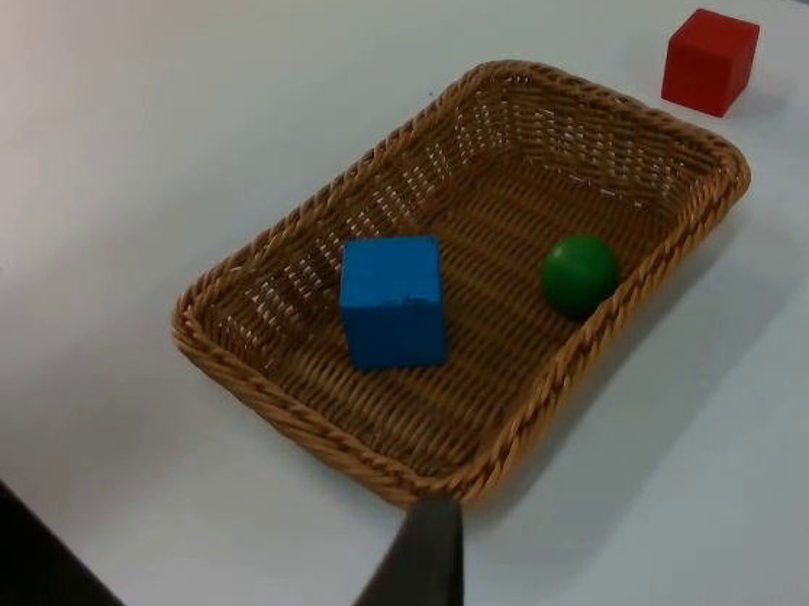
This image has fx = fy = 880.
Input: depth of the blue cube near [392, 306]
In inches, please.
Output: approximately 17.1 inches
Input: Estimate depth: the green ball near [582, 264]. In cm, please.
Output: approximately 47.4 centimetres
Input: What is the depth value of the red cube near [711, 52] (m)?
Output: approximately 0.606 metres
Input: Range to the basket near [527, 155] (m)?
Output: approximately 0.590 metres
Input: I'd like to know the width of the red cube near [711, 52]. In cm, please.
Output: approximately 6.2 centimetres
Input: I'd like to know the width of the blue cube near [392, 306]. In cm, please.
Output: approximately 5.0 centimetres
